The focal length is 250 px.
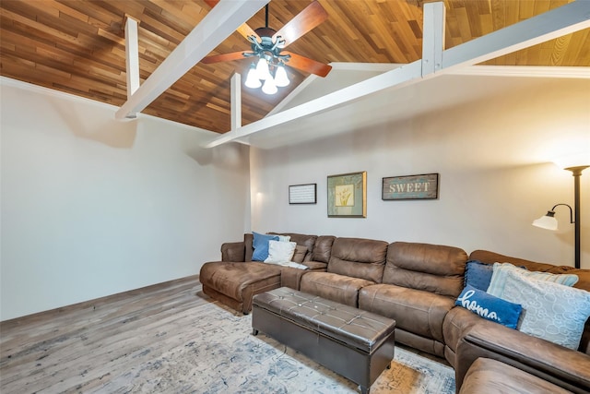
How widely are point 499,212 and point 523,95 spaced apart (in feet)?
3.95

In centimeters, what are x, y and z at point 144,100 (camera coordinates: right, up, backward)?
(-157, 101, -257)

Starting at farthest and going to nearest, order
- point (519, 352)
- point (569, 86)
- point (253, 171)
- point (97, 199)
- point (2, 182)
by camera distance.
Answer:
point (253, 171)
point (97, 199)
point (2, 182)
point (569, 86)
point (519, 352)

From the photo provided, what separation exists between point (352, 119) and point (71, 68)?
361cm

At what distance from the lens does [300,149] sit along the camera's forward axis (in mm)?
4480

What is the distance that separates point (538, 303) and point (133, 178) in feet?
15.6

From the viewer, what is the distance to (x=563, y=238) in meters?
2.29

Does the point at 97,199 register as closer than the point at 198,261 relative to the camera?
Yes

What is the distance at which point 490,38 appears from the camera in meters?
1.55

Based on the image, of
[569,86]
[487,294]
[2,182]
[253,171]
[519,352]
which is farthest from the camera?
[253,171]

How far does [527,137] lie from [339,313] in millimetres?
2531

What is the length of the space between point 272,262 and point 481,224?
8.72ft

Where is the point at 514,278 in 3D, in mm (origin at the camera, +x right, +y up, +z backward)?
(1644, -607, -1841)

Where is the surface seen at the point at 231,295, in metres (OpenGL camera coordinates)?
(-0.76, -1.19, -2.98)

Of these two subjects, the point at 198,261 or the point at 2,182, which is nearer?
the point at 2,182

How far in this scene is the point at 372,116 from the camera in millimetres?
3525

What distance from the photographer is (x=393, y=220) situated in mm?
3348

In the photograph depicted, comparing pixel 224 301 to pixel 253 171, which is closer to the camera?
pixel 224 301

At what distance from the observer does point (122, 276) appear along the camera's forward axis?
12.0 feet

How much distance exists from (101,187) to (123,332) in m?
2.02

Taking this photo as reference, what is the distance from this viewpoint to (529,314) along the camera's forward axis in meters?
1.62

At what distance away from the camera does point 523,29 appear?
1.44 metres

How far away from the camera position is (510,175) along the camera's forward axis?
2.55 metres
